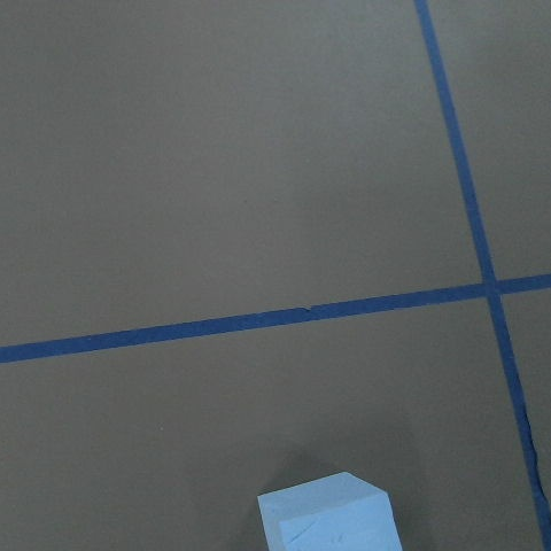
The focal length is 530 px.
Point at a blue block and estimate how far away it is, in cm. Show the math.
Pixel: (332, 513)
Endpoints: (261, 511), (392, 511)
Size in the image = 392 − 261 = 131 px
Real size ≈ 7.3 cm
Distance from the camera = focal length × real size / size in the image = 530 × 7.3 / 131 = 29.5 cm
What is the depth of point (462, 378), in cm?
36.3
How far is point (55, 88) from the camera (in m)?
0.362
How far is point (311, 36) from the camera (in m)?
0.392
